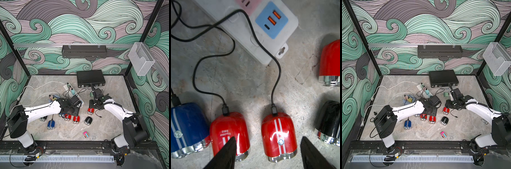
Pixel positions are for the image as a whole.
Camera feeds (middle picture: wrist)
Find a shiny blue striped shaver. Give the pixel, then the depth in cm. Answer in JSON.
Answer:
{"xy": [184, 128], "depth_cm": 14.4}

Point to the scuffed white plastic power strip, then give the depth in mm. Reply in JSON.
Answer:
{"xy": [246, 35], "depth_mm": 133}

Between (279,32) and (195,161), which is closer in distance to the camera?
(279,32)

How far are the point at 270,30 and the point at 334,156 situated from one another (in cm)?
25.8

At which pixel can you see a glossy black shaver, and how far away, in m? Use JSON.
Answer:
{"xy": [335, 121], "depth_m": 0.137}

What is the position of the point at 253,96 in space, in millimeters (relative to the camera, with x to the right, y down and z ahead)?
(-2, 21, 169)

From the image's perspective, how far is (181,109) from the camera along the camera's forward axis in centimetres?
14.8

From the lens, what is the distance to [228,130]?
0.466 ft

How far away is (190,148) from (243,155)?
7.4 centimetres

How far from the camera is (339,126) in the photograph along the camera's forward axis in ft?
0.45

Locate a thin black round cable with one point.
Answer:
(279,73)

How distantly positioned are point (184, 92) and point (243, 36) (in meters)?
0.13

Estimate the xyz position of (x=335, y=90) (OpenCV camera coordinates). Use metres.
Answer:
(0.154, 0.011, 0.162)

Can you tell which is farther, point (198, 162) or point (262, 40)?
point (198, 162)

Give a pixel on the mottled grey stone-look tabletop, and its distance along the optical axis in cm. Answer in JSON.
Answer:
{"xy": [295, 93], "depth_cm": 16.6}

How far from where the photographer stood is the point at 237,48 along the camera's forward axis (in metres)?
0.16

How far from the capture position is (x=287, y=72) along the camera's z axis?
16.3 centimetres

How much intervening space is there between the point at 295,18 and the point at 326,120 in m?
0.16

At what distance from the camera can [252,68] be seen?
6.48 inches

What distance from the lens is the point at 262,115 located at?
6.73 inches

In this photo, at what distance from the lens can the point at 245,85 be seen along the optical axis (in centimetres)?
16.7
